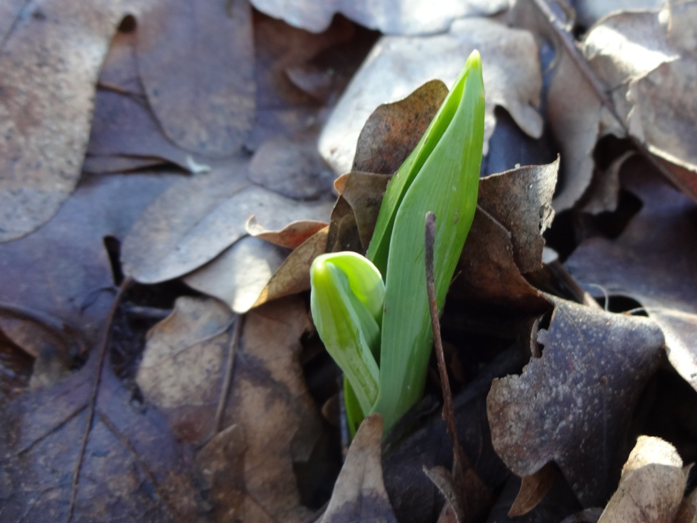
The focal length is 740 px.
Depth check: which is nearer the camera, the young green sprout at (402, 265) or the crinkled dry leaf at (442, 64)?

The young green sprout is the nearer one.

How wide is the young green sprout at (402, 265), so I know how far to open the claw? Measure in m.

That'd be about 0.02 meters.

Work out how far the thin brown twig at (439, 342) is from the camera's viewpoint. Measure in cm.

That's 12 centimeters.

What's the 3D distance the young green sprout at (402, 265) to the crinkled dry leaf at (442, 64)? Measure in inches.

Close to 3 inches.

